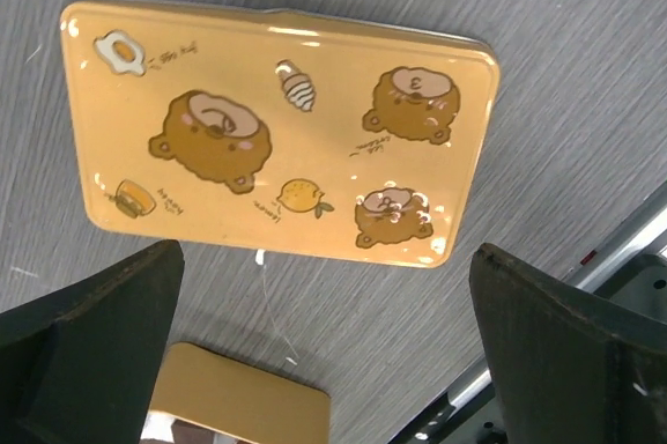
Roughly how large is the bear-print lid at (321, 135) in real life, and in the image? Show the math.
Real span: about 18.9 cm
Edges: (70, 106), (479, 154)
Span in the image = sqrt((479 - 70)^2 + (154 - 106)^2) = 412 px
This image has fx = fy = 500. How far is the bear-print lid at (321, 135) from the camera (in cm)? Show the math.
Distance from the camera = focal length * real span / span in the image = 500 * 18.9 / 412 = 22.9 cm
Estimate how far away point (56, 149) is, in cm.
25.6
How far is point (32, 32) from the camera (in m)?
0.23
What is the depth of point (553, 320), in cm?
9.3
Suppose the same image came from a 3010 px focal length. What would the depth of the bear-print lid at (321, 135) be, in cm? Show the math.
Distance from the camera = focal length * real span / span in the image = 3010 * 18.9 / 412 = 138.1 cm
